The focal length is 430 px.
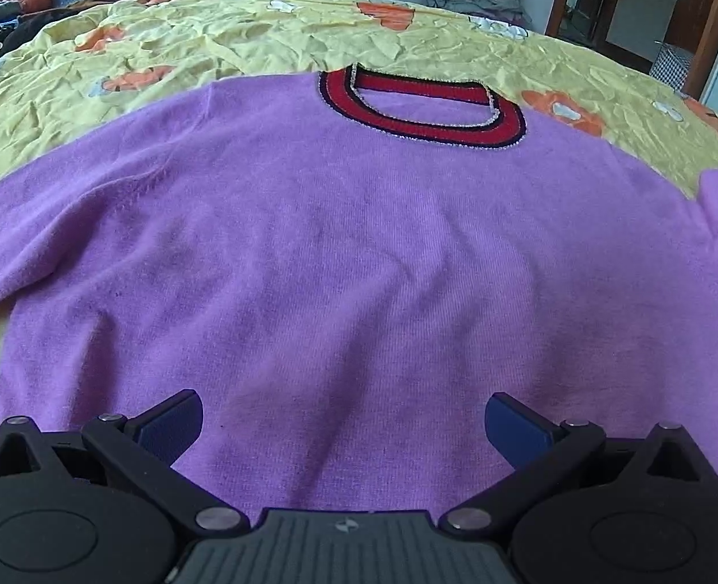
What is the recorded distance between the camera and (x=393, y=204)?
9.66 inches

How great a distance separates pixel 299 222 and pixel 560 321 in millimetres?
147

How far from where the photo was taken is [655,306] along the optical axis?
0.22m

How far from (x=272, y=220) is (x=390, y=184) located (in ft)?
0.26

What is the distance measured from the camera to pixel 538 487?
0.07m

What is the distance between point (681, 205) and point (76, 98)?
56.4cm

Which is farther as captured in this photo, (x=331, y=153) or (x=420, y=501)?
(x=331, y=153)

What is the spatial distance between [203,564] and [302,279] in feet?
0.53

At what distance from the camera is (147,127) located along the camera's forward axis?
0.28 metres

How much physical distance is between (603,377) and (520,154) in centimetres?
18.7

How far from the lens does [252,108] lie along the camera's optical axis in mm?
307

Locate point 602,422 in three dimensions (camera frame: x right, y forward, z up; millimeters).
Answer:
(113, 169, -60)

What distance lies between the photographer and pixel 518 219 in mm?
250

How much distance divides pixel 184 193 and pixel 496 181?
0.20 metres

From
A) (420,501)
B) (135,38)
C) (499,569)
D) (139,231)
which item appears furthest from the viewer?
(135,38)

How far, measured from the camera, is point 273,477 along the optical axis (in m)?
0.14

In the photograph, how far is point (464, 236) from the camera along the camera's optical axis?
0.23 metres

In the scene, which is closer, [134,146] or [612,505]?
[612,505]

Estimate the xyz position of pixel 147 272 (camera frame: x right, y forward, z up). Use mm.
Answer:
(-105, 194, 10)

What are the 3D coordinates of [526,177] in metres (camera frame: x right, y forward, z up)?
(0.120, 0.282, 0.081)

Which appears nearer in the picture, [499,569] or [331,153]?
[499,569]

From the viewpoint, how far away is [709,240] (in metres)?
0.26

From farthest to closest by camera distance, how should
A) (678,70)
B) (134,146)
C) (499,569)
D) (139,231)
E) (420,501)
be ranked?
(678,70), (134,146), (139,231), (420,501), (499,569)
